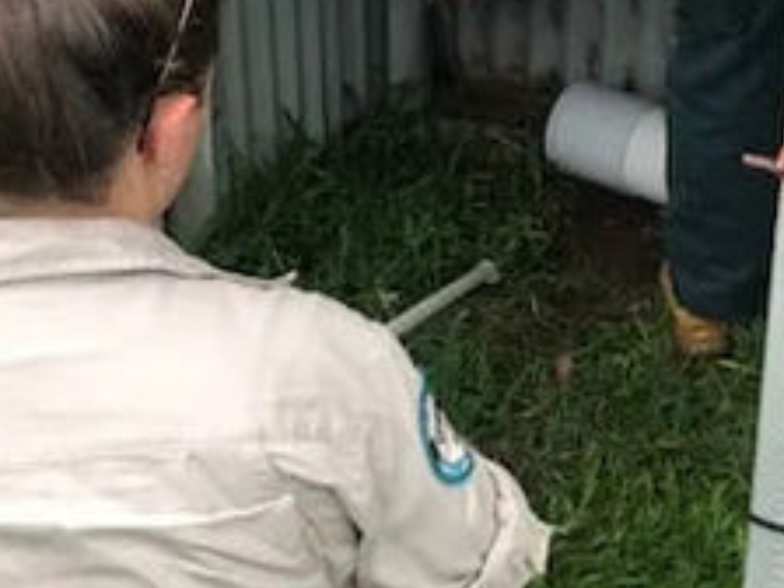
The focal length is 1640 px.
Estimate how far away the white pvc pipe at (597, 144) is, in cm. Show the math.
Opposite edges: (567, 86), (663, 204)
Real span ≈ 36.4 cm
Apparent span = √((663 − 567)² + (204 − 86)²) = 152 px
Depth = focal length × real span / apparent span = 1640 × 36.4 / 152 = 392.7 cm
